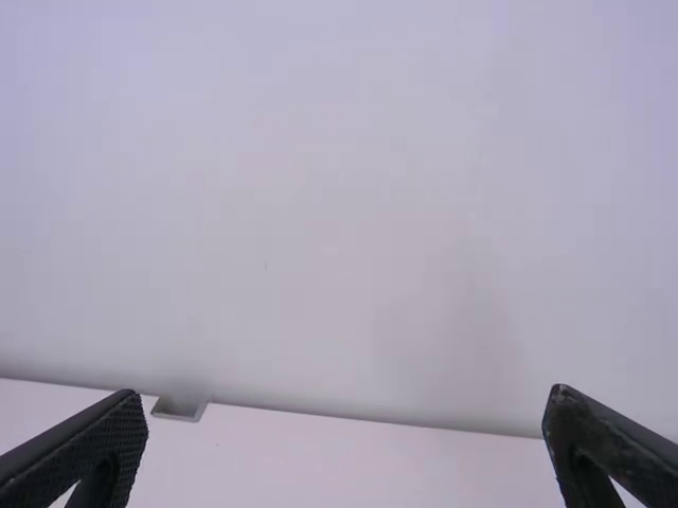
Prompt: What's the distance from my viewpoint to point column 95, row 205? Tell me briefly.
Response: Point column 95, row 205 sits 453 millimetres from the camera.

Prompt: What distance separates point column 156, row 389 from the camera? Tell me briefly.
Response: Point column 156, row 389 sits 570 millimetres from the camera.

Prompt: is point column 656, row 399 further away than 300 millimetres from cam
Return a boolean.
Response: true

Prompt: Guess how far point column 444, row 52 is from the lens. Tell me briefly.
Response: From the lens, point column 444, row 52 is about 355 millimetres away.

Prompt: Taking depth into account, what's the distance between point column 156, row 389 and point column 217, row 298? Tell me briefly.
Response: A string stretched from point column 156, row 389 to point column 217, row 298 would measure 191 millimetres.

Prompt: How far away from the viewer does point column 181, row 49 sit? Tell me briefly.
Response: The distance between the lens and point column 181, row 49 is 378 millimetres.

Prompt: How far away from the viewer does point column 489, row 472 sit? Tell me briefly.
Response: From the lens, point column 489, row 472 is about 468 millimetres away.

Prompt: Depth reading at point column 217, row 298? Tell me briefly.
Response: The distance from the camera to point column 217, row 298 is 489 millimetres.

